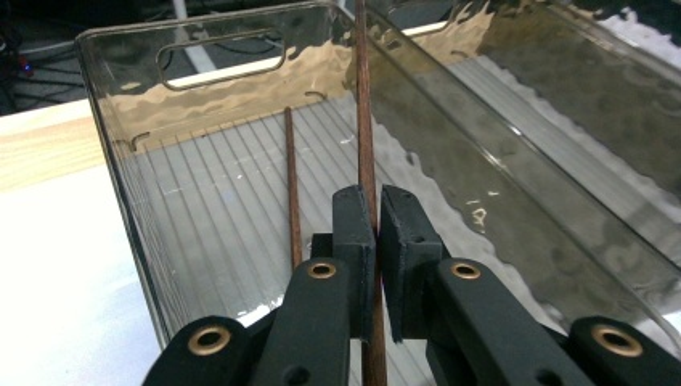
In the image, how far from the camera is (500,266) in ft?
0.60

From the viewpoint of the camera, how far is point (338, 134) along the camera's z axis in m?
0.27

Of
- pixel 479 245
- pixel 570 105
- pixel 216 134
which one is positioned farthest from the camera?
pixel 570 105

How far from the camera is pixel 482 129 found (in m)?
0.20

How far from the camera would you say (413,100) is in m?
0.20

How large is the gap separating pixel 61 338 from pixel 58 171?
121 millimetres

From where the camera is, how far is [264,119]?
0.27 meters

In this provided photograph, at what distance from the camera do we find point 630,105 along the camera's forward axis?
26.5 cm

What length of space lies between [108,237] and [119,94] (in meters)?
0.09

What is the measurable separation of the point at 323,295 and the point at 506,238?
13.9 cm

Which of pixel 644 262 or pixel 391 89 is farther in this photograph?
pixel 391 89

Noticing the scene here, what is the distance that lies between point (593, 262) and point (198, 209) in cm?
20.3

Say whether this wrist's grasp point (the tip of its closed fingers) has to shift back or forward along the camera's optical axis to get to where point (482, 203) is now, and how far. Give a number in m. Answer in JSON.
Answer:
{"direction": "forward", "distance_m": 0.067}

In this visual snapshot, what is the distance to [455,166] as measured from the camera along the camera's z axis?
0.618 ft

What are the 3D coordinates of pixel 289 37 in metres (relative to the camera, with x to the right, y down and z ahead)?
(-0.034, -0.108, 0.243)

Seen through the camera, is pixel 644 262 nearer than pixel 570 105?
Yes

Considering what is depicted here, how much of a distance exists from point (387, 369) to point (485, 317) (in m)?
0.13

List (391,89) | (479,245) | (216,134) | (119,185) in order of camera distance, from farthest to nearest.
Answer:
(216,134) → (391,89) → (479,245) → (119,185)

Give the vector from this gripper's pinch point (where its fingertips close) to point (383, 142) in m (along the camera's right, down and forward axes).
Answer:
(0.020, -0.041, 0.129)

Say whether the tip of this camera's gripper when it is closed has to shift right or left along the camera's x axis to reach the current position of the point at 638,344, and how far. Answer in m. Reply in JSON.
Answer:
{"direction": "right", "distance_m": 0.036}

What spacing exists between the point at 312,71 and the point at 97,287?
199 mm

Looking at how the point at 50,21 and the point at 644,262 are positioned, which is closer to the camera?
the point at 644,262

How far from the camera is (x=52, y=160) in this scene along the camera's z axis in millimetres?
235

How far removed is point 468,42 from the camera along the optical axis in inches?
13.82

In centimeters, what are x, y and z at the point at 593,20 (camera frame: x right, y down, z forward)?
(20.4, -13.7, 27.6)

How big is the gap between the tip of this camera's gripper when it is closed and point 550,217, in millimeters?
89

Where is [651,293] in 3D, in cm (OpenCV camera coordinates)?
(13.7, 4.4, 15.1)
